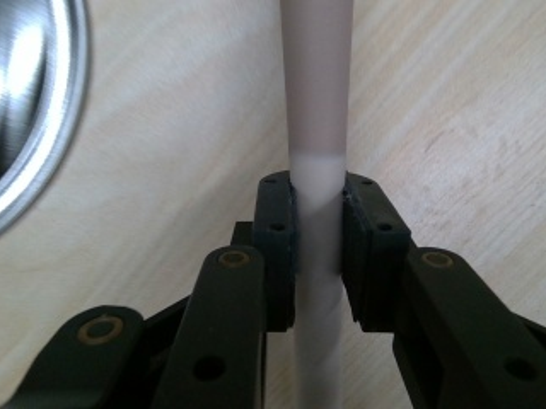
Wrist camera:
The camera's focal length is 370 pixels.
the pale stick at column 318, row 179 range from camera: 9 cm
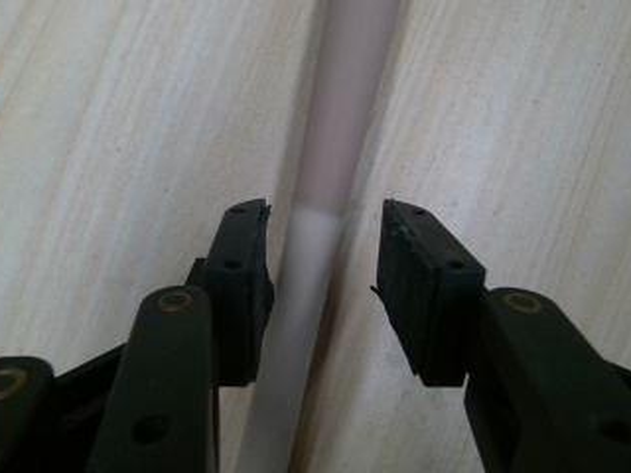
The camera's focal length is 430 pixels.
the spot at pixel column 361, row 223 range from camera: 13 cm
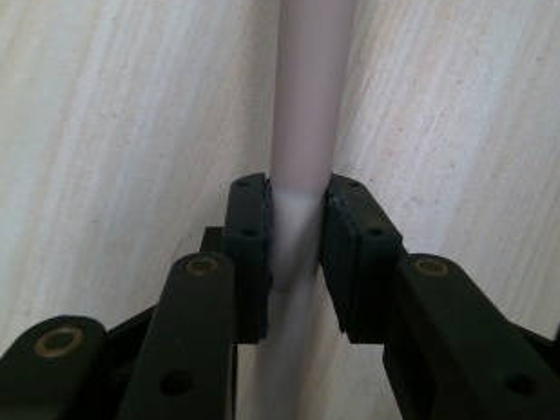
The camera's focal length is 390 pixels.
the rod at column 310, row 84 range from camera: 8 cm
